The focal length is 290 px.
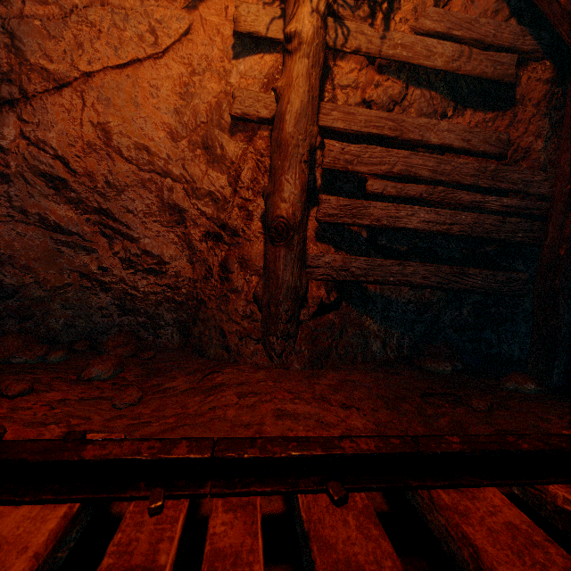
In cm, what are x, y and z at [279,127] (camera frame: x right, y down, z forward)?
(-4, -122, 220)

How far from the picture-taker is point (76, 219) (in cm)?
274

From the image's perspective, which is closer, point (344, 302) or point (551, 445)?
point (551, 445)

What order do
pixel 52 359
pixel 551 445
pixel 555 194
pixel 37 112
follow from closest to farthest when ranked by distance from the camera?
pixel 551 445 < pixel 52 359 < pixel 37 112 < pixel 555 194

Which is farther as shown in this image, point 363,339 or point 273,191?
point 363,339

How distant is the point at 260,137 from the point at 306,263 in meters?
1.21

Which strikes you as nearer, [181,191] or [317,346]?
[317,346]

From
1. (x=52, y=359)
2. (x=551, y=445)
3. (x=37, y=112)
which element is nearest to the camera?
(x=551, y=445)

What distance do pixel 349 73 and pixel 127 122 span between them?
210 cm

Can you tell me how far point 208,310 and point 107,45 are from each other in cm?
252

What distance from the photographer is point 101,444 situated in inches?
31.5

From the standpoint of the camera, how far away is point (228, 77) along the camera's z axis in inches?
103

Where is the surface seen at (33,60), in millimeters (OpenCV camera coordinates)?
(-2169, -1939, 2457)

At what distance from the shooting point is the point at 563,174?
8.81 ft

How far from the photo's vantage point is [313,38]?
215 cm

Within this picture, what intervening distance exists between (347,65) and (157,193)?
2157 millimetres

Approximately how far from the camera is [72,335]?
9.06 ft

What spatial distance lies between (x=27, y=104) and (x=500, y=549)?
393 centimetres

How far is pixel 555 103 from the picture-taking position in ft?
9.62

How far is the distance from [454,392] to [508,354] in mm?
1901

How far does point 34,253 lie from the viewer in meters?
2.65

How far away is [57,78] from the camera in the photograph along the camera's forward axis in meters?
2.47

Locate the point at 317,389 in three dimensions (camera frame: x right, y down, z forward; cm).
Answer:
(22, 72, 197)
